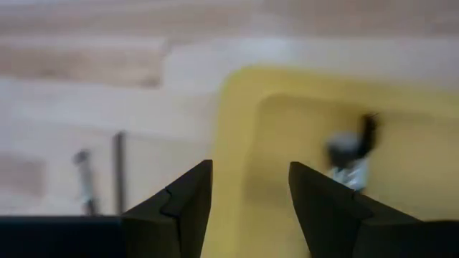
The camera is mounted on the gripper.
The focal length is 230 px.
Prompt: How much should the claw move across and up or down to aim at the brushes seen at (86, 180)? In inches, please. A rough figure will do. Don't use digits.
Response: left by six inches and down by three inches

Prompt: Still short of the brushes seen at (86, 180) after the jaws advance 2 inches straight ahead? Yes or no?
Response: yes

